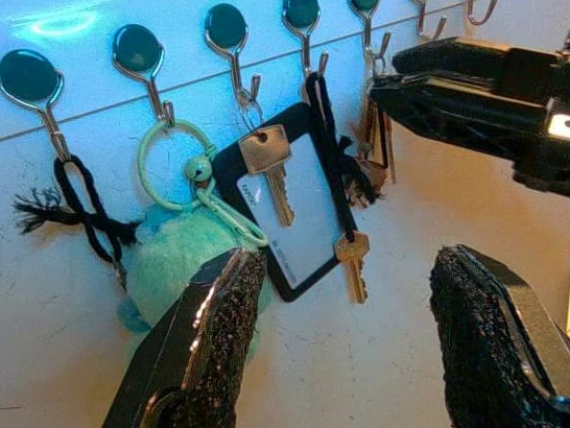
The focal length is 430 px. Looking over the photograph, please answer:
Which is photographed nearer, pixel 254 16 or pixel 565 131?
pixel 565 131

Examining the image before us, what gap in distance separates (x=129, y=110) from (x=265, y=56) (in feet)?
0.240

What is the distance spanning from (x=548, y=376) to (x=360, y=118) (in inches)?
8.10

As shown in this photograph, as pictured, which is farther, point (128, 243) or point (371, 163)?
point (371, 163)

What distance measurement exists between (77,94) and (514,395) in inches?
7.26

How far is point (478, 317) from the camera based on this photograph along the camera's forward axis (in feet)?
0.258

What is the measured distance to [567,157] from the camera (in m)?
0.164

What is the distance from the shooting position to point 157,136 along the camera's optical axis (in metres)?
0.199

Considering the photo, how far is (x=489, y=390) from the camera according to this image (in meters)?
0.073

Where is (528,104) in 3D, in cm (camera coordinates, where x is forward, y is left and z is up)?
(16.7, -9.9, 4.4)

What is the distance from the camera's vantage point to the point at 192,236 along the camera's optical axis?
19.2 cm

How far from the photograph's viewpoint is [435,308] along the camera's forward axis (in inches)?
3.99

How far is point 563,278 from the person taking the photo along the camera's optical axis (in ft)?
1.396

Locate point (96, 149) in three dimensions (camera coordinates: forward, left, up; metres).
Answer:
(0.187, 0.083, 0.028)

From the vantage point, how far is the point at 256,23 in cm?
21.0

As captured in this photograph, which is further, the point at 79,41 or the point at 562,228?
the point at 562,228

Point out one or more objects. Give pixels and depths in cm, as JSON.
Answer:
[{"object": "keys", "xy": [371, 138], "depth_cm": 26.0}]

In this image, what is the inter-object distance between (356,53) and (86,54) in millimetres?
142
